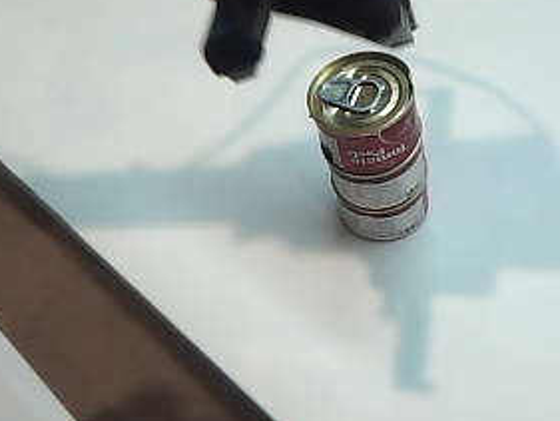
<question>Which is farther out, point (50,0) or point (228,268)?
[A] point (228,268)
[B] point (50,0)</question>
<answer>B</answer>
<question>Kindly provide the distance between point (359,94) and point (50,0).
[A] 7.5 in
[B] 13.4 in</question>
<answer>B</answer>
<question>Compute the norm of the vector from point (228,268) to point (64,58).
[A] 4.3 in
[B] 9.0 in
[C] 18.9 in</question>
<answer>B</answer>
